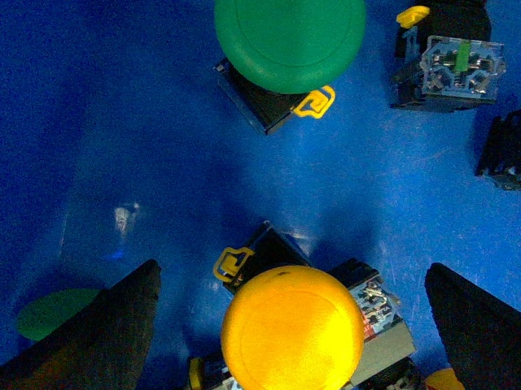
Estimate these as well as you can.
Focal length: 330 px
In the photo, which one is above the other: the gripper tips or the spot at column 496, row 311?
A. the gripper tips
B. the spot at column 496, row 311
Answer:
A
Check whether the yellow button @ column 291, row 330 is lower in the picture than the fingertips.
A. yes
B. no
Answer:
A
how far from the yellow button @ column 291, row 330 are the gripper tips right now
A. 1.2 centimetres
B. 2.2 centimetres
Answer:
B
